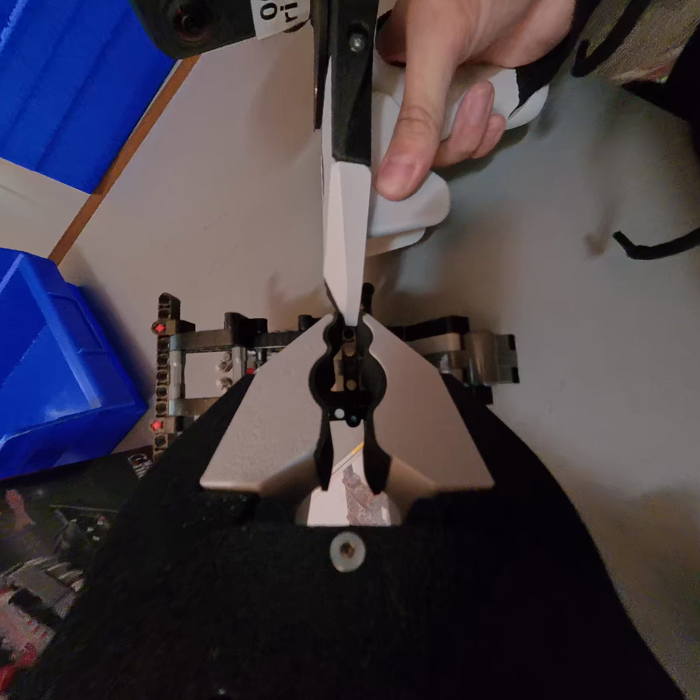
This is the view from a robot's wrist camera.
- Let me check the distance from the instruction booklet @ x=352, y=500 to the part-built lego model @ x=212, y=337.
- 15.2 cm
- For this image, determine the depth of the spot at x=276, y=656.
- 3.9 cm
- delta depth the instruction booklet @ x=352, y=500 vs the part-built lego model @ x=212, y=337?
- 6.6 cm
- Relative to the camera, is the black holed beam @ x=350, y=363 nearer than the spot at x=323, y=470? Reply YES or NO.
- NO
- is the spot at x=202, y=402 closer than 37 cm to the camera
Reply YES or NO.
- YES
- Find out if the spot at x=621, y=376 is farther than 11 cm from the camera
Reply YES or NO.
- YES
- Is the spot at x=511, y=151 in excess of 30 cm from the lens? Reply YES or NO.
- NO
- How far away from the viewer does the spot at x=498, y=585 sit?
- 4.6 cm
